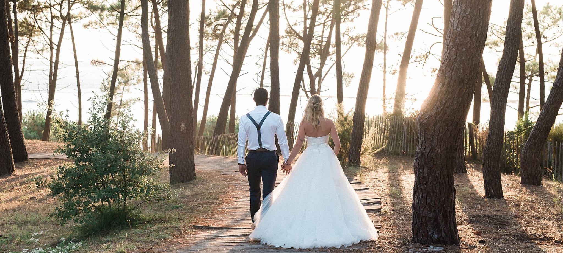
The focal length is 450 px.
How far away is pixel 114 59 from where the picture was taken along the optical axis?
842 inches

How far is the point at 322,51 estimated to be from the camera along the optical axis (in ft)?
78.5

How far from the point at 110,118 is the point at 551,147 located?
33.4ft

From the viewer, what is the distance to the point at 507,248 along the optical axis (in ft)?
14.9

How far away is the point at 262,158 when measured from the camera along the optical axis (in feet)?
16.3

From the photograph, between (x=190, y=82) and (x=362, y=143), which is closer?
(x=190, y=82)

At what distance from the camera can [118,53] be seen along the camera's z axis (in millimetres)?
21125

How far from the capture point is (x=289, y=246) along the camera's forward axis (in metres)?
4.62

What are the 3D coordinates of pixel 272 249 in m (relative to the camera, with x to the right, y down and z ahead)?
(-0.10, 1.29, 4.70)

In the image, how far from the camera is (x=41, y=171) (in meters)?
11.9

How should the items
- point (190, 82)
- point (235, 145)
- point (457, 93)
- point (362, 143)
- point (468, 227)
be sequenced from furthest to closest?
1. point (235, 145)
2. point (362, 143)
3. point (190, 82)
4. point (468, 227)
5. point (457, 93)

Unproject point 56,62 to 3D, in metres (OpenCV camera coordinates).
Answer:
(-11.83, -3.36, 23.55)

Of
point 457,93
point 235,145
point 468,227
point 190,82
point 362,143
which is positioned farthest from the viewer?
point 235,145

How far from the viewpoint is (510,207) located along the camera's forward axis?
21.7 ft

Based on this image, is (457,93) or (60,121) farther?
(60,121)

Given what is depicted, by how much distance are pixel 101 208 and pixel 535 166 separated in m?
7.85

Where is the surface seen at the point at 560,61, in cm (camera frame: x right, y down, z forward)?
(536, -125, 861)

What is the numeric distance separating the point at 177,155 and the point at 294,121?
28.6ft

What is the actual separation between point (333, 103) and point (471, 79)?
8.49 m

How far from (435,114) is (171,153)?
262 inches

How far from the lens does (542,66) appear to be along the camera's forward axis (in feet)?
58.7

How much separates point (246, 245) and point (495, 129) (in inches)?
192

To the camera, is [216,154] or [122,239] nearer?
[122,239]
